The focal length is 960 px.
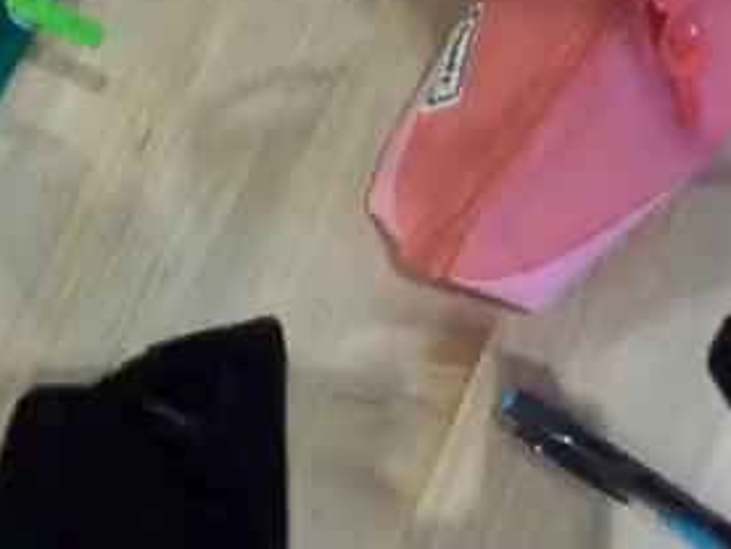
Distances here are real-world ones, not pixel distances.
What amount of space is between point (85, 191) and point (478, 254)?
14.4 cm

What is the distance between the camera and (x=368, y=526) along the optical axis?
0.34 m

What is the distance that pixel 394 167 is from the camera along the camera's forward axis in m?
0.34

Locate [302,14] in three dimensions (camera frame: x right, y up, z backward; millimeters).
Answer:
(-25, 100, -371)

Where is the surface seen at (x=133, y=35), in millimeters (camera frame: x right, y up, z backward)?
(-88, 91, -359)

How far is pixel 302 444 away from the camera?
34.0 centimetres

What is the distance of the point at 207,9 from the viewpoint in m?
0.36

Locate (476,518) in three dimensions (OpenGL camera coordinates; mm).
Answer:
(39, -86, -345)

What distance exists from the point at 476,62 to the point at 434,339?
3.99 inches

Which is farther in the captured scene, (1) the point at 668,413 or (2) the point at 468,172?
(1) the point at 668,413

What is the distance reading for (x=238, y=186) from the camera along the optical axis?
354mm

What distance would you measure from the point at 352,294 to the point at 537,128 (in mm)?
99

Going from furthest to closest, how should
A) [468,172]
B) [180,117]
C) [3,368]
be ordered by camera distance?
[180,117] → [3,368] → [468,172]

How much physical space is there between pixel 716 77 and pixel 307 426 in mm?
179

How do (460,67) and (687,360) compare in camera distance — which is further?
(687,360)

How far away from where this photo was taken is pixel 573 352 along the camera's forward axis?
0.36 m

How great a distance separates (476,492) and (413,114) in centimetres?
13.7

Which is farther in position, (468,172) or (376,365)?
(376,365)

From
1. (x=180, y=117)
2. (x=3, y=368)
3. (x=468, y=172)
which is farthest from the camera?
(x=180, y=117)

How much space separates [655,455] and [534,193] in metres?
0.12

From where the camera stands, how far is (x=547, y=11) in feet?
0.98

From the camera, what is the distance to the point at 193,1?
0.36 meters

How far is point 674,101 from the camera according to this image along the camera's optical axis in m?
0.32
